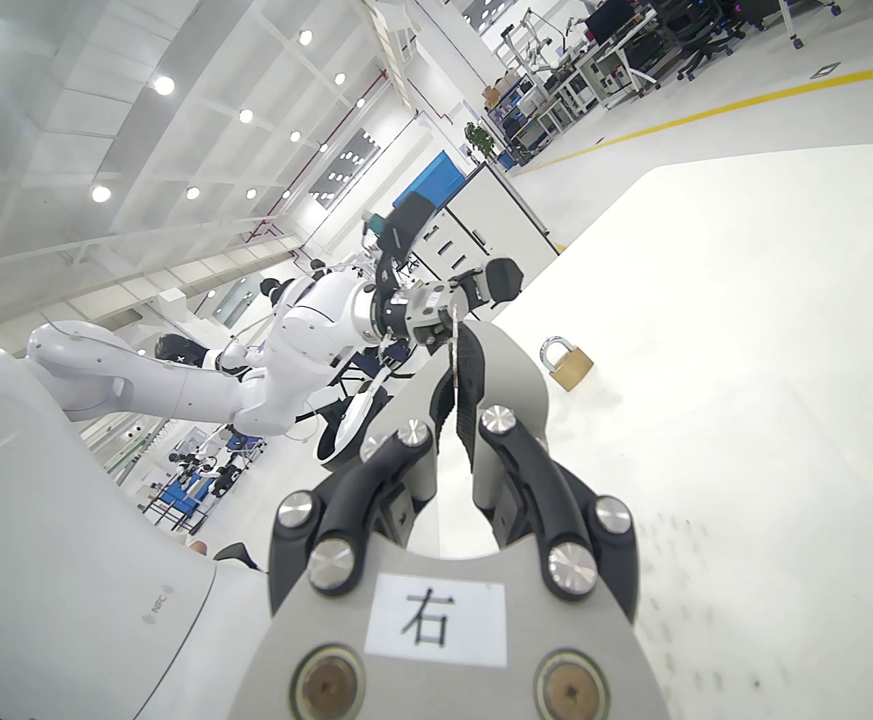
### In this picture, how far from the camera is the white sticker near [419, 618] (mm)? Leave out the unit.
49

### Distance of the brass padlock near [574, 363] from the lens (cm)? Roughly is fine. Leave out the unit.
36

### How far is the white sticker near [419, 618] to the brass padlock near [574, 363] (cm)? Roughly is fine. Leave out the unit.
34

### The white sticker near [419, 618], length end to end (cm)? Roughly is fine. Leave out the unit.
2

